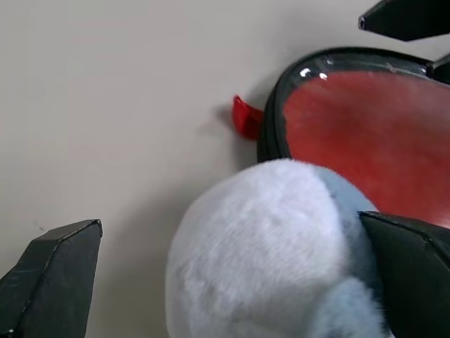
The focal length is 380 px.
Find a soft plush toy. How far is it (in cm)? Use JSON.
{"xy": [273, 294], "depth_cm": 8.5}
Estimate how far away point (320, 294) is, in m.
0.082
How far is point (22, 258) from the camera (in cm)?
7.3
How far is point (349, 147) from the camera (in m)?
0.192
